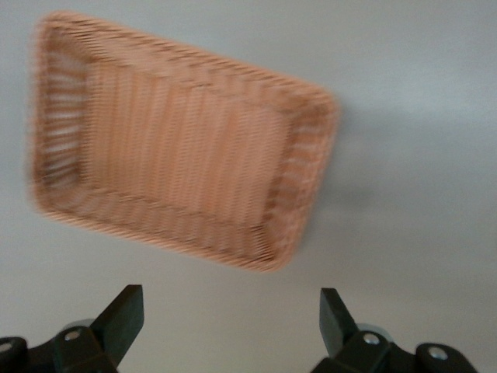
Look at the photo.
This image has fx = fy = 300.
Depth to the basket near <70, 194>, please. Close to 40.6 centimeters.
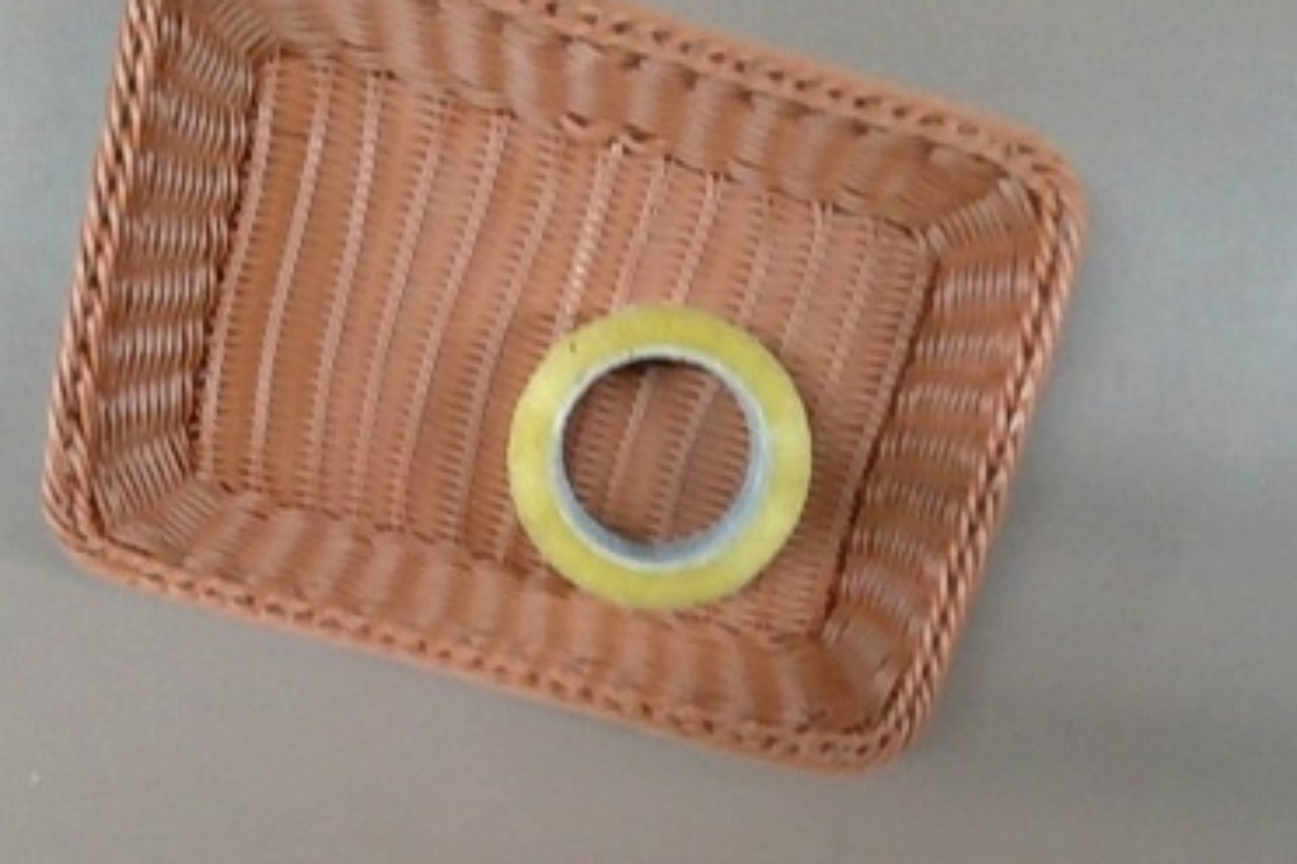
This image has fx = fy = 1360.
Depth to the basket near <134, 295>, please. Close to 49.9 centimeters.
